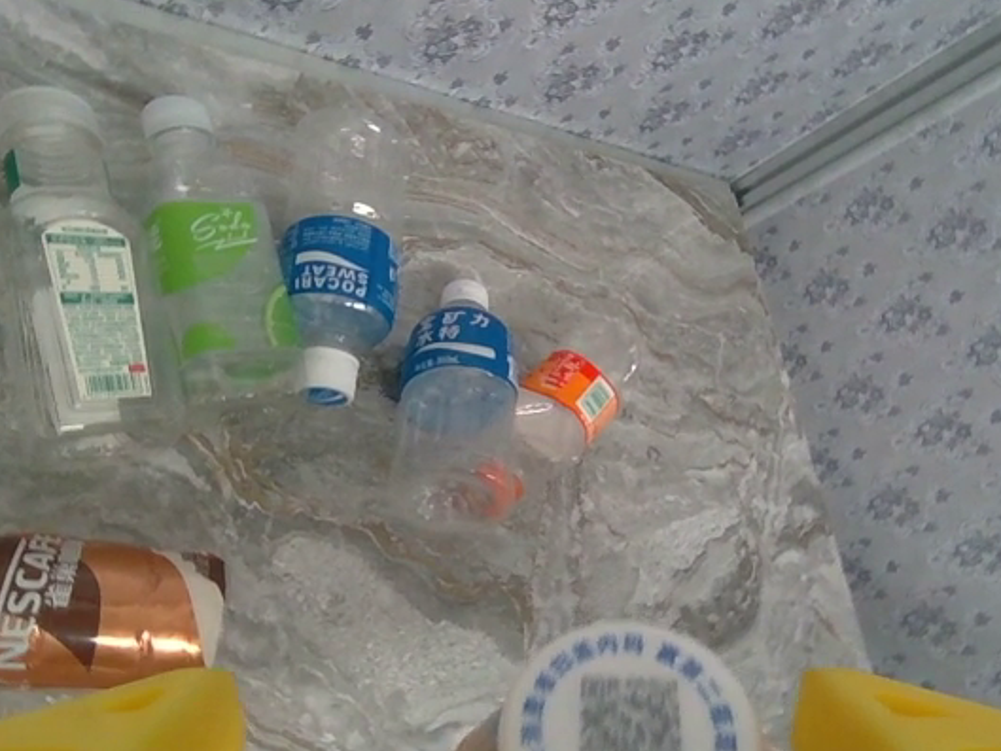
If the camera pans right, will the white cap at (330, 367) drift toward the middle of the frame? no
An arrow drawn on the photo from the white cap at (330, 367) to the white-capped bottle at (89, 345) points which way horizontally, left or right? left
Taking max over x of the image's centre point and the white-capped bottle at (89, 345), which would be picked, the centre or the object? the centre
